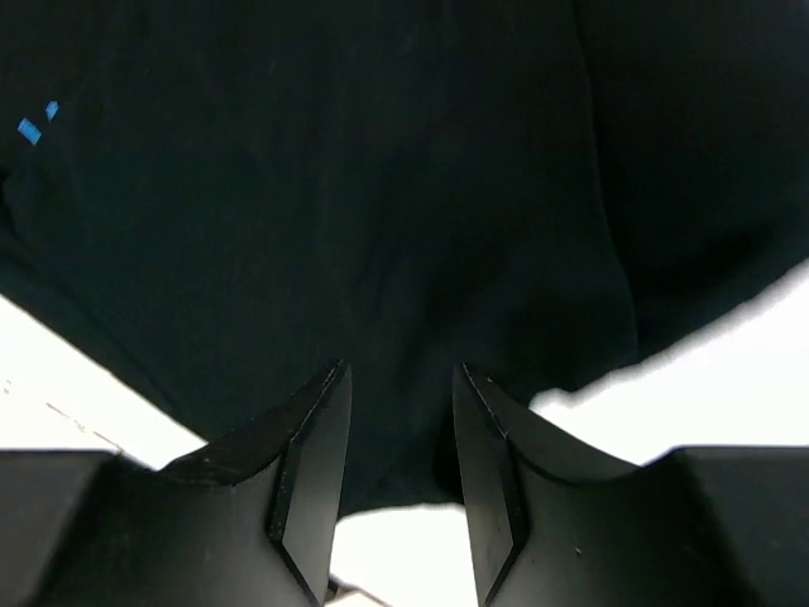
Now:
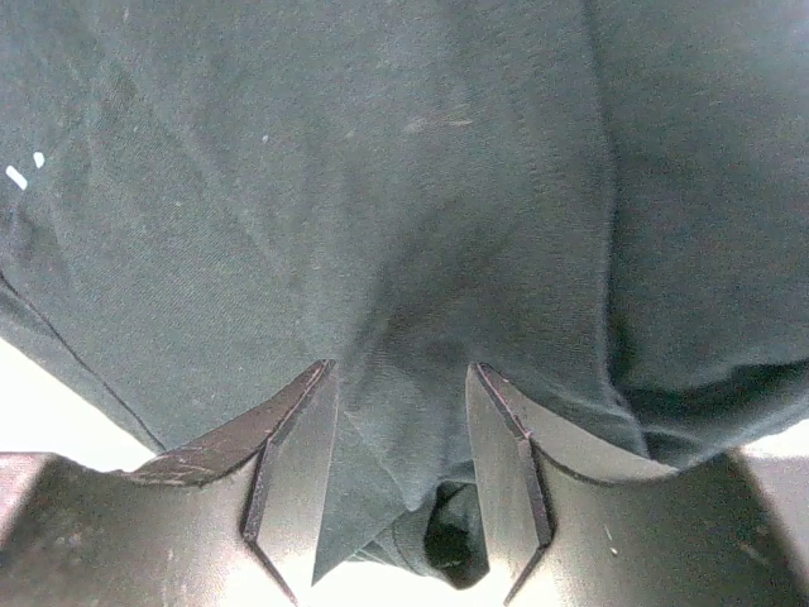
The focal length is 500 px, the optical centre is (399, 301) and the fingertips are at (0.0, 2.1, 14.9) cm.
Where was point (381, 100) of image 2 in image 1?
[379, 18]
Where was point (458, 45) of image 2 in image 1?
out of view
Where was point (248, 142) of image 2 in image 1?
[256, 71]
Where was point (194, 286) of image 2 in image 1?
[203, 230]
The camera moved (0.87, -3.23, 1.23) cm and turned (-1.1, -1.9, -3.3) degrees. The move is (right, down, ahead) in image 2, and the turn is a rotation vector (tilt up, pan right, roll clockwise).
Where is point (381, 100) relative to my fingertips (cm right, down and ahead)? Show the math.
Match in image 1: (379, 18)
Lens distortion: small
Without the rotation = (379, 18) rotated by (1.1, 1.9, 3.3) degrees = (412, 5)
Shift in y = 5 - 100 = -95 px
Pixels from centre = 5 - 301 = -296 px
Depth = (focal length * move down - pixels from centre * move ahead) / shift = (500 * (-3.23) - (-296) * 1.23) / (-95) = (-1615 - (-364.08)) / (-95) = -1250.92 / (-95) = 13.2 cm
Right of the camera = (x - centre x) * depth / focal length = (381 - 399) * 13.2 / 500 = -0.5 cm
Down from the camera = (y - centre y) * depth / focal length = (100 - 301) * 13.2 / 500 = -5.3 cm
Offset = (right, down, depth) - fingertips = (-0.5, -5.3, 13.2) - (0.0, 2.1, 14.9) = (-0.5, -7.4, -1.7) cm
Between the fingers? no
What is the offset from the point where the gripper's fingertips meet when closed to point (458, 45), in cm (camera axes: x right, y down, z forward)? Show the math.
Match in image 1: out of view, so can't triangulate
Depth: about 12.6 cm
Right of the camera = (x - centre x) * depth / focal length = (458 - 399) * 12.6 / 500 = 1.5 cm
Down from the camera = (y - centre y) * depth / focal length = (45 - 301) * 12.6 / 500 = -6.5 cm
Offset = (right, down, depth) - fingertips = (1.5, -6.5, 12.6) - (0.0, 2.1, 14.9) = (1.5, -8.6, -2.3) cm
Between the fingers? no
